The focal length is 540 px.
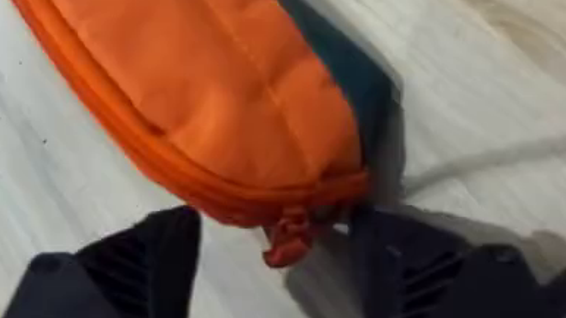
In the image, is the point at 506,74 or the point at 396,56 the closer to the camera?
the point at 506,74

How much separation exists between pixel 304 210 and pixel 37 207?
0.262 metres

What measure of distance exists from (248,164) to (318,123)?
0.098 feet

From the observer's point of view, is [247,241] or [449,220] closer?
[449,220]

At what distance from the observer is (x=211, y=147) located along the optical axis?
0.531 ft

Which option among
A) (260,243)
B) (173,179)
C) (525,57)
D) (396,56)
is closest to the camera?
(173,179)

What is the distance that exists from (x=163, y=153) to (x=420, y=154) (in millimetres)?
98

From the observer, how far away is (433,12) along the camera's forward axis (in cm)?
19.9

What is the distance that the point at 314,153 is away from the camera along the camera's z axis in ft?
0.573

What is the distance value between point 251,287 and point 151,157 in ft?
0.388

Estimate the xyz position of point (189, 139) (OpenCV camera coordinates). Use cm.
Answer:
(-2.8, -0.6, 16.2)

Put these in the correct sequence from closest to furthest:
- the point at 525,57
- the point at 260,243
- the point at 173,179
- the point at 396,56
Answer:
1. the point at 173,179
2. the point at 525,57
3. the point at 396,56
4. the point at 260,243

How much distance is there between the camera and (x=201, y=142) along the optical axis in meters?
0.162

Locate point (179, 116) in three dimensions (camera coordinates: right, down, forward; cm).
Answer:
(-3.2, -1.3, 16.3)

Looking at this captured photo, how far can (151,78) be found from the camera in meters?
0.166

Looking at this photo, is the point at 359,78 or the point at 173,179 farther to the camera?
the point at 359,78

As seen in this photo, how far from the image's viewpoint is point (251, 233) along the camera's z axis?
0.256 metres

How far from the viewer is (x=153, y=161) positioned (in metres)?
0.162

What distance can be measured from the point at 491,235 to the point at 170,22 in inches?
5.21

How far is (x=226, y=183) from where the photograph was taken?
6.36 inches

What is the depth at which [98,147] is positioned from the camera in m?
0.321

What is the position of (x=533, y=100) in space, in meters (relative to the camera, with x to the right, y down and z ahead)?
(0.083, -0.019, 0.181)
